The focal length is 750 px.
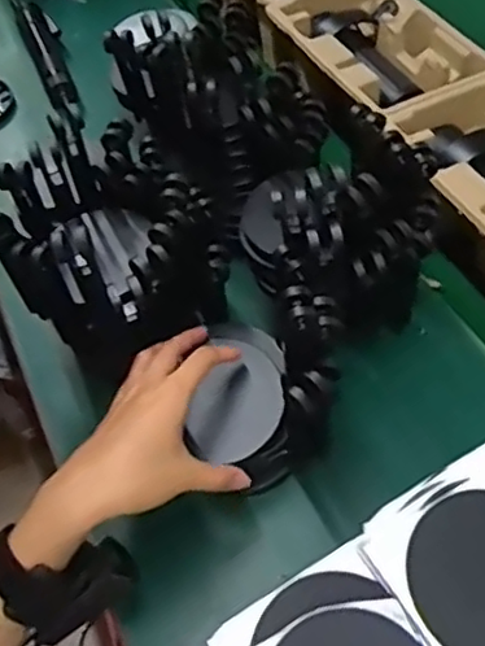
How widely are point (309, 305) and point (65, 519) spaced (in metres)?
0.192

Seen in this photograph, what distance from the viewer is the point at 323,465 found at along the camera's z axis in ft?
1.926

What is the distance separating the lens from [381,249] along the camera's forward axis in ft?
1.739

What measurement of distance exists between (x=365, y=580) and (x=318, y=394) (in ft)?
0.354

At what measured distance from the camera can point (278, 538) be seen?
561mm

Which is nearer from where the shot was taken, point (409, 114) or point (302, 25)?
point (409, 114)

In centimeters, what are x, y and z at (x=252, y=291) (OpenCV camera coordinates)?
(0.9, -3.0, 67.7)

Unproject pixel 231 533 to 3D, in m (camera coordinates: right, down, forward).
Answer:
(-0.008, 0.150, 0.569)

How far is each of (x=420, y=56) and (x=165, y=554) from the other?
1.751 ft

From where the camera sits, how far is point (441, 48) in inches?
28.94

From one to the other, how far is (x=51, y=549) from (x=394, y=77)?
1.864ft

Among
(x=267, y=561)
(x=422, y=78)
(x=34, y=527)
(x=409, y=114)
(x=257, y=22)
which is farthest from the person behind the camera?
(x=257, y=22)

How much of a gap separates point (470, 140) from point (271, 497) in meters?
0.337

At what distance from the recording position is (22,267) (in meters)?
0.496

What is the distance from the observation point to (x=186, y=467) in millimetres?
481

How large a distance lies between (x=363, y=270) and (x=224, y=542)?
8.69 inches

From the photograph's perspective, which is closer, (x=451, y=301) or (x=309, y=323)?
(x=309, y=323)

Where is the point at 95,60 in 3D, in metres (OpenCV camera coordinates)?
(-0.195, -0.348, 0.955)

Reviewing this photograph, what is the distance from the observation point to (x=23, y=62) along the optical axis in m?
0.967

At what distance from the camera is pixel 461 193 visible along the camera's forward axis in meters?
0.584

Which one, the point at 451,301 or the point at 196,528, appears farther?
the point at 451,301

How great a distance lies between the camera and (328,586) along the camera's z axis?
1.472ft

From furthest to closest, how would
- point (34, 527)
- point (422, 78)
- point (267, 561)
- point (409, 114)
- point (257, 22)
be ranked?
point (257, 22), point (422, 78), point (409, 114), point (267, 561), point (34, 527)
